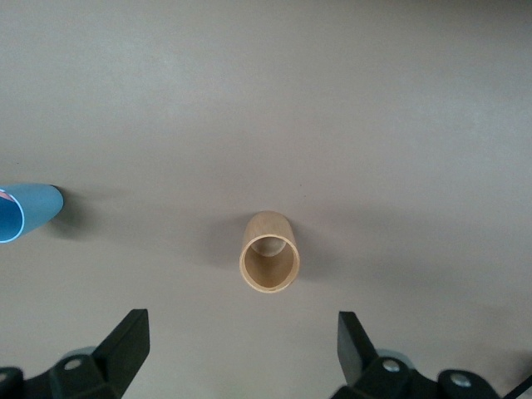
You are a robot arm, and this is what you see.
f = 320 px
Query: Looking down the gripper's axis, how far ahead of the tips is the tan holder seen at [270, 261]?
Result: 349 mm.
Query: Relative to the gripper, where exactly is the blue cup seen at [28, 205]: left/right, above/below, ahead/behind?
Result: 323 mm to the left, 20 mm up and 292 mm forward.
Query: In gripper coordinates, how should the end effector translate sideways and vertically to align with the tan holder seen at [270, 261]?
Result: 18 mm to the right and 79 mm down.
